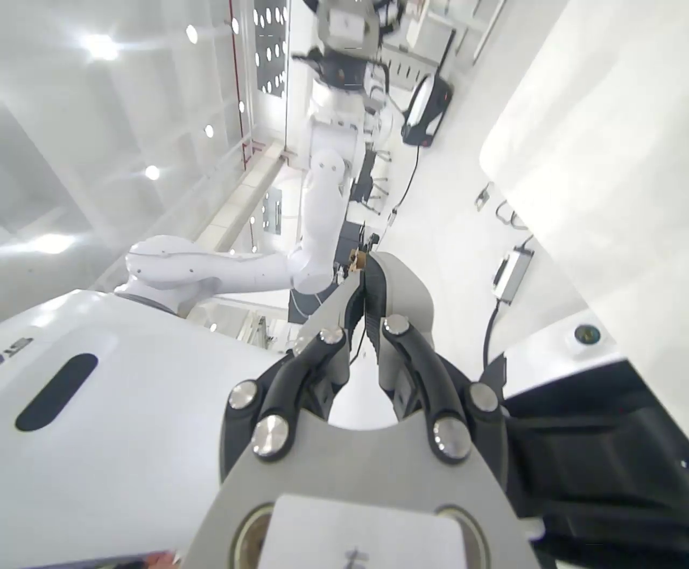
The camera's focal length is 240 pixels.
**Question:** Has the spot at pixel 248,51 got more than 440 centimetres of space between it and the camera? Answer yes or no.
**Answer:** Yes.

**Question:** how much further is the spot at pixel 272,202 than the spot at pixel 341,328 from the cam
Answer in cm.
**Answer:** Approx. 668.0 centimetres.

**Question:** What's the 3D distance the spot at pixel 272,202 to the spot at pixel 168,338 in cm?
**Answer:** Approx. 711.7 centimetres.

